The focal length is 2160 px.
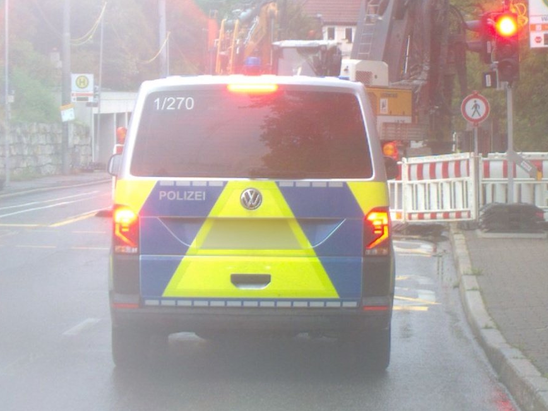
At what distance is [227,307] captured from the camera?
13521 millimetres

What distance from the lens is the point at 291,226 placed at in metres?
15.9

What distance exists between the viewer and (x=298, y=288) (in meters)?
13.5

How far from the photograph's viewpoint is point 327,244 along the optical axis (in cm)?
1355

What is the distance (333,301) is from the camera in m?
13.6

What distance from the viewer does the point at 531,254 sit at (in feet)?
81.5

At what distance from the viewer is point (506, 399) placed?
12.9 meters
